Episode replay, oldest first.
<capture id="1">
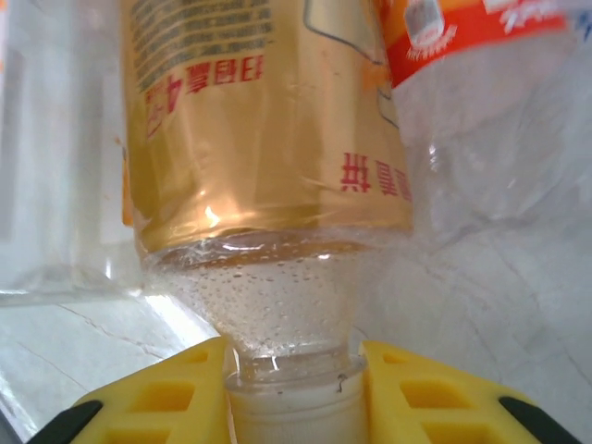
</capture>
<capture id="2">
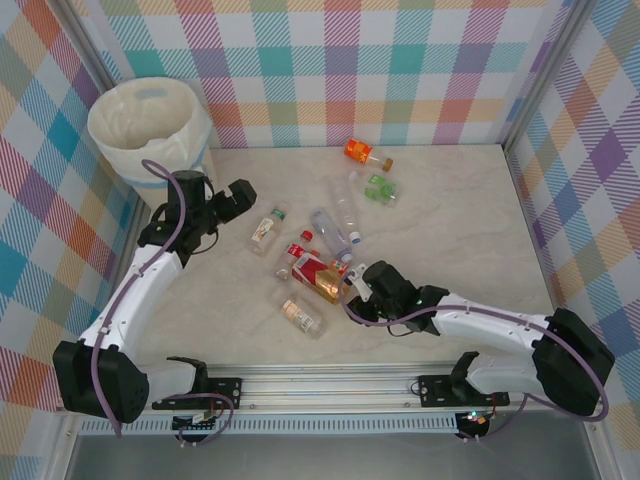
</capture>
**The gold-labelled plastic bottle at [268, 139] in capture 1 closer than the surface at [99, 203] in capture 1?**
Yes.

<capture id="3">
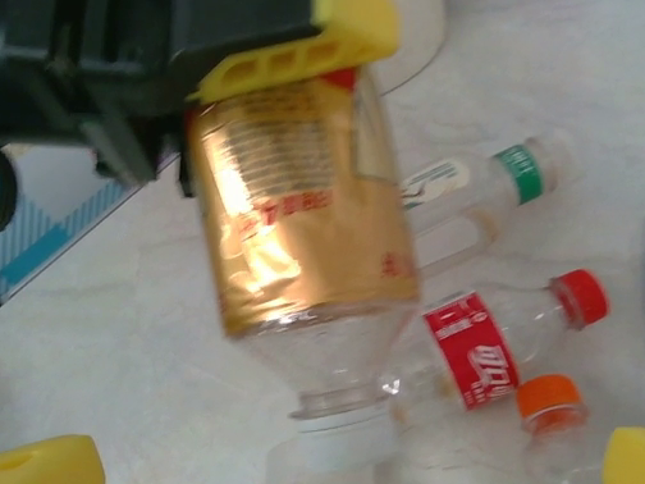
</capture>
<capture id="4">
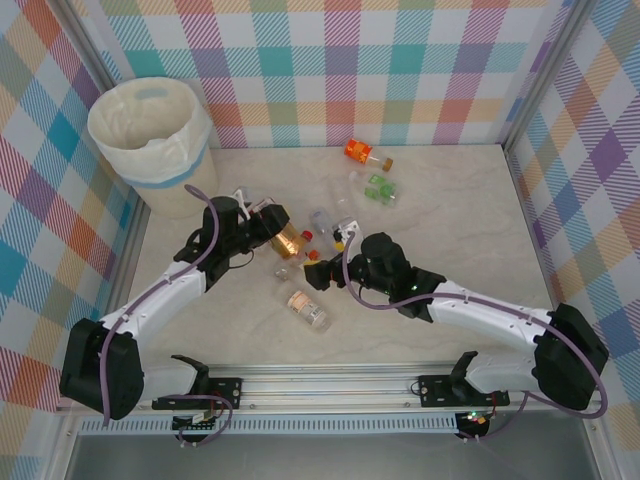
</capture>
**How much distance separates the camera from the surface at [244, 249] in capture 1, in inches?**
2.7 inches.

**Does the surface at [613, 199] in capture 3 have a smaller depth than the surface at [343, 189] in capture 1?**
No.

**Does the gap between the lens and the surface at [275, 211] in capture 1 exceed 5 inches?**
No.

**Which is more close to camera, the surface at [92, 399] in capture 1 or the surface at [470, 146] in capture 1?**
The surface at [92, 399] in capture 1.

